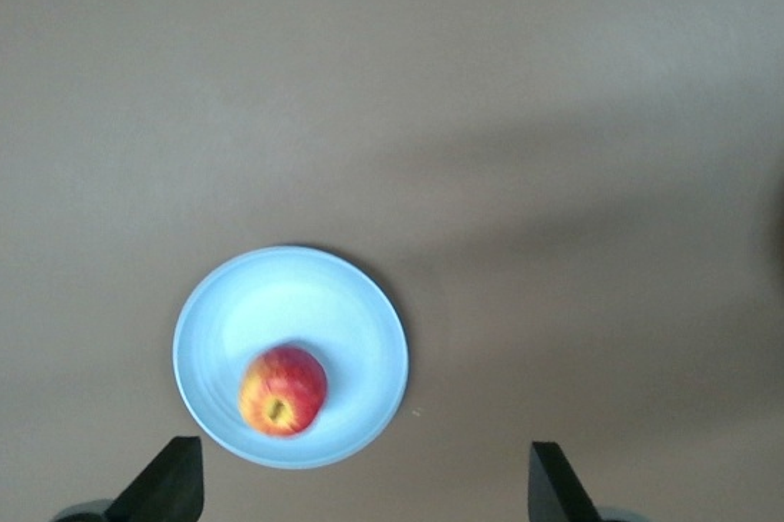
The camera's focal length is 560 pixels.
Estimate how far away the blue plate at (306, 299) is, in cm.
49.0
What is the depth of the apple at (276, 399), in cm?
44.6
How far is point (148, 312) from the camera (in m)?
0.488
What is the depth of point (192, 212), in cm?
47.3
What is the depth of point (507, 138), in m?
0.471
